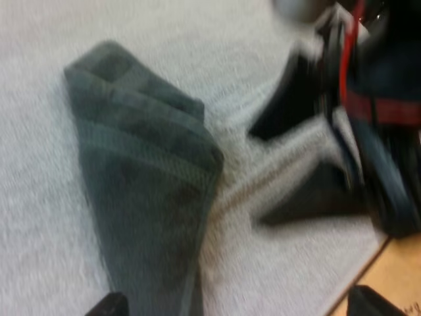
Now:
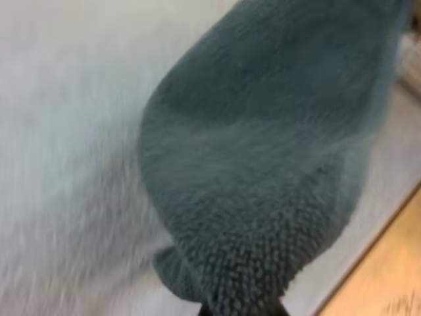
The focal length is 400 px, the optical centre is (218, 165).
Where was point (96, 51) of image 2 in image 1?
[137, 47]
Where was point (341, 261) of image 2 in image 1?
[359, 248]
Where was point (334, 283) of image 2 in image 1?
[354, 268]
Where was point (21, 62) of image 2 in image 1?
[70, 46]
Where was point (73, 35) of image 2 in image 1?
[117, 32]
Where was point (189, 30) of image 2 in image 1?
[217, 41]
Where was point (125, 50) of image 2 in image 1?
[162, 49]
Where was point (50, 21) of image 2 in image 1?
[98, 19]
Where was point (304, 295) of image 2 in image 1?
[326, 276]
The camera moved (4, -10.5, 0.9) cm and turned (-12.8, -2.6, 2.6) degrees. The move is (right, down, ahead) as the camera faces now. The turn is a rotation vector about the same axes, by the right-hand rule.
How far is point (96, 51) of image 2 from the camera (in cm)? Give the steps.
Match in image 1: (137, 47)
Lens distortion: small
With the camera's turn undone = (137, 47) rotated by (12.8, 2.6, -2.6) degrees = (141, -53)
Disparity in y = -53 − 51 = -104 px
Pixels from centre = -53 − 165 = -218 px
Depth = (focal length × move down − pixels from centre × move ahead) ÷ disparity = (400 × (-10.5) − (-218) × 0.9) ÷ (-104) = (-4200 − (-196.2)) ÷ (-104) = -4003.8 ÷ (-104) = 38.5 cm
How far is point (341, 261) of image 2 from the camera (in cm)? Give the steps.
Match in image 1: (359, 248)
Lens distortion: small
With the camera's turn undone = (359, 248) rotated by (12.8, 2.6, -2.6) degrees = (378, 151)
Disparity in y = 151 − 261 = -110 px
Pixels from centre = 151 − 165 = -14 px
Depth = (focal length × move down − pixels from centre × move ahead) ÷ disparity = (400 × (-10.5) − (-14) × 0.9) ÷ (-110) = (-4200 − (-12.6)) ÷ (-110) = -4187.4 ÷ (-110) = 38.1 cm
